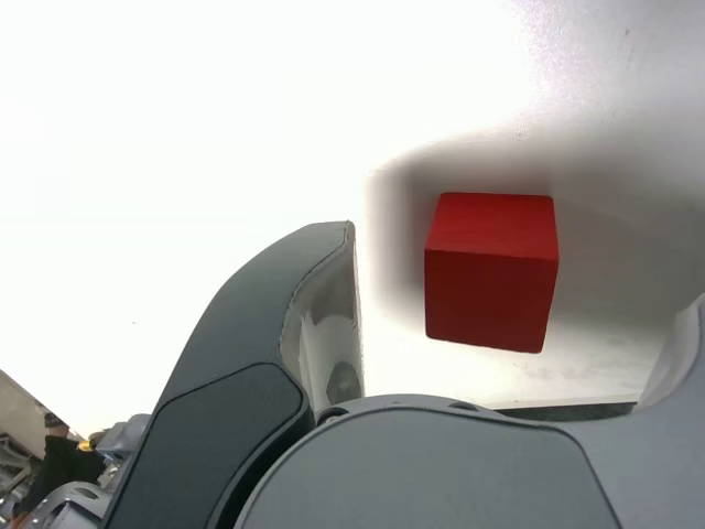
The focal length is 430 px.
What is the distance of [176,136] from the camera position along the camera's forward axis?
190mm

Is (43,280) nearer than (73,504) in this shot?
Yes

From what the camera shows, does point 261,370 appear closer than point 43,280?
Yes

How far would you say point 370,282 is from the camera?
20.5cm

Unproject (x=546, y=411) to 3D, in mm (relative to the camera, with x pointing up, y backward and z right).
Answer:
(-76, -220, 102)

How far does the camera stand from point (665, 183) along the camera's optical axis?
13.8 cm

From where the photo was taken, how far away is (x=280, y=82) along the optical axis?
0.521ft

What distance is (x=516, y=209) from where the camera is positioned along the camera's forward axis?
14.8 centimetres

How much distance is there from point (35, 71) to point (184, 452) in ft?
0.689

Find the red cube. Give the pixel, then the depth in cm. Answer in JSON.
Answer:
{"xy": [490, 270], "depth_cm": 13.3}

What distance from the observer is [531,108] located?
0.137 meters

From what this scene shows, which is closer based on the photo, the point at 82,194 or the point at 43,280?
the point at 82,194

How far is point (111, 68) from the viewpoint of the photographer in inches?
7.06

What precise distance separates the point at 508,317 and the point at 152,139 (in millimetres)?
170

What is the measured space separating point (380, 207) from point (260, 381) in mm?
118

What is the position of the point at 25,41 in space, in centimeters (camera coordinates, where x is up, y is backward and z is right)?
(9.7, -18.5, -14.0)

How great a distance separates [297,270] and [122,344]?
28.6 centimetres

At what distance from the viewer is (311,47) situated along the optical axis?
148 millimetres
